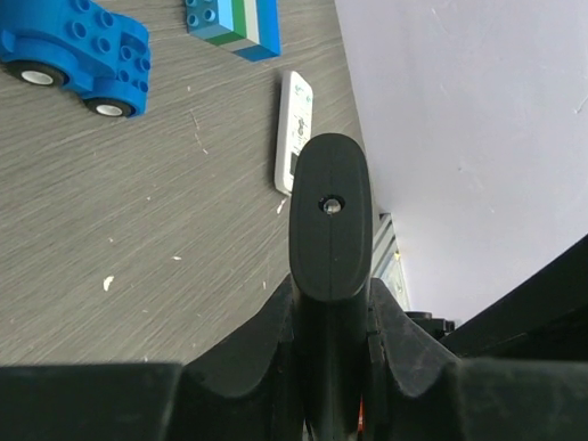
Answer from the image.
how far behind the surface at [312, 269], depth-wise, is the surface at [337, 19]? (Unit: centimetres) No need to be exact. Approx. 62 cm.
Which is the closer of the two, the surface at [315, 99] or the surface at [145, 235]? The surface at [145, 235].
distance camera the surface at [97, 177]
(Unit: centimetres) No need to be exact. Approx. 33 cm.
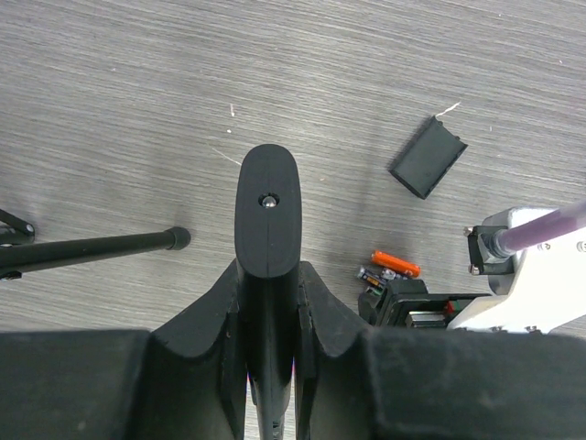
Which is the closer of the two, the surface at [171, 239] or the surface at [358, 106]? The surface at [171, 239].
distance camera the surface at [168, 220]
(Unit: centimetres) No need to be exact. Approx. 32 cm.
